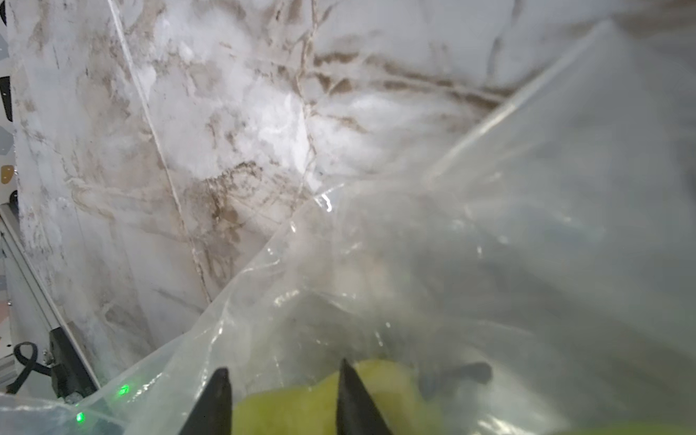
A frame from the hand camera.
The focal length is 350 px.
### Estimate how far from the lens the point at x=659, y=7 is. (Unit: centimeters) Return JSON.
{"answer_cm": 7.7}

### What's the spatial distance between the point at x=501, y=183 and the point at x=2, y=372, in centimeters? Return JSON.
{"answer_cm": 75.2}

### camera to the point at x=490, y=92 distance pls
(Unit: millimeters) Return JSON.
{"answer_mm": 94}

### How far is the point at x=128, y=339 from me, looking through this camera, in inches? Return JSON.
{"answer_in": 9.7}

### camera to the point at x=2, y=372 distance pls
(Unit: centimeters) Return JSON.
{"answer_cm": 49.6}

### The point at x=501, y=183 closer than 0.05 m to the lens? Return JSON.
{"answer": false}

